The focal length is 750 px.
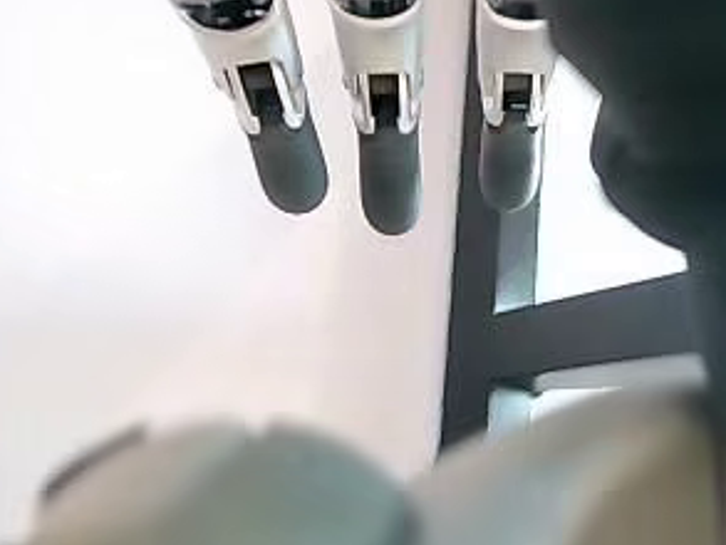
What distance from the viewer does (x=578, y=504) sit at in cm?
9.5

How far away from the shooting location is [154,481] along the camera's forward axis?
0.373 feet

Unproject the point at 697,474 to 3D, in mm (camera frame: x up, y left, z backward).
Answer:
(-27, -45, -95)

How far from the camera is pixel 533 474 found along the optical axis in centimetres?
10.0

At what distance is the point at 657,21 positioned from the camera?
2.09 inches

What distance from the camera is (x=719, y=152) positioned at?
5.5cm

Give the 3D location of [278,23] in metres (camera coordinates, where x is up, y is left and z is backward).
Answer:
(0.041, 0.013, -0.126)

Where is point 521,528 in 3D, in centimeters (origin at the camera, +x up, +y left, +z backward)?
(-3.4, -2.1, -9.6)

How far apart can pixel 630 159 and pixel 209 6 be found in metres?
0.072

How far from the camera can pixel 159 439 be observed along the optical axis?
0.415ft

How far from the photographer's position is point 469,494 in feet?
0.340

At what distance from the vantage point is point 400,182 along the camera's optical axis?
0.171 metres

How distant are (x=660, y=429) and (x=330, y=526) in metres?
0.048

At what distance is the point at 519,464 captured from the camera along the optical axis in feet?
0.336
